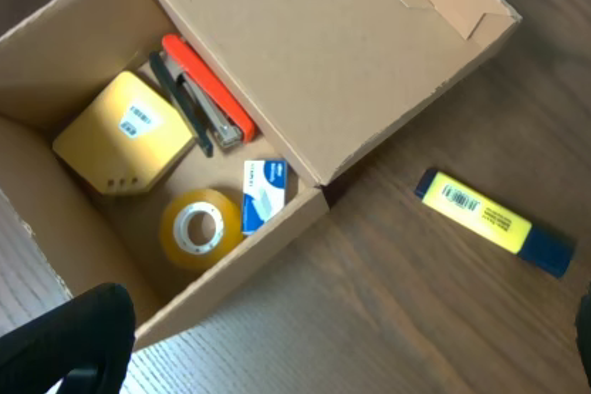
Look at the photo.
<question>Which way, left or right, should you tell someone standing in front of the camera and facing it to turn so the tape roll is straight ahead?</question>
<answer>right</answer>
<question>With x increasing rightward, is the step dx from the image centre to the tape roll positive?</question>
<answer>no</answer>
